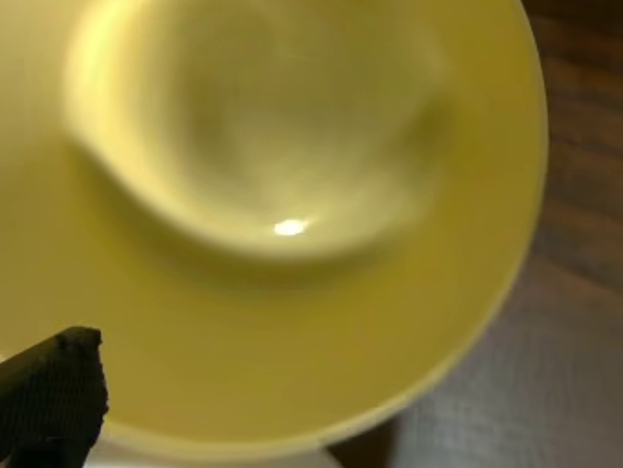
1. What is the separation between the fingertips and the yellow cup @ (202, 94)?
Something like 0.084 m.
